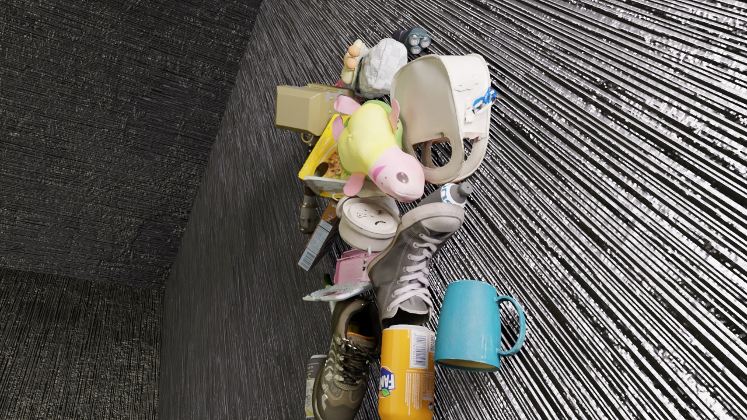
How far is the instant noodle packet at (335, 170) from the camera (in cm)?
101.1
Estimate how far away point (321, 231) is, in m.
1.13
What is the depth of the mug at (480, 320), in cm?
67.6
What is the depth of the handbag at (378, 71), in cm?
108.5
